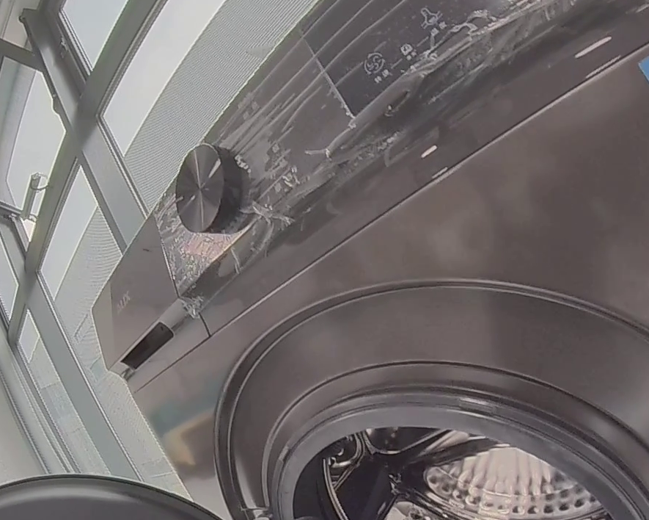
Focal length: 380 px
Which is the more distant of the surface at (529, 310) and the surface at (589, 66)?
The surface at (529, 310).
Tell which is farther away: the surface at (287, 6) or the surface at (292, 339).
The surface at (287, 6).
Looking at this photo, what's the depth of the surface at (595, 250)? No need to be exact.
6 in.
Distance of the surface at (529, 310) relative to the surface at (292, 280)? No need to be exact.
5 in.
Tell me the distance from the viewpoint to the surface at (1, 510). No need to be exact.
9 in.
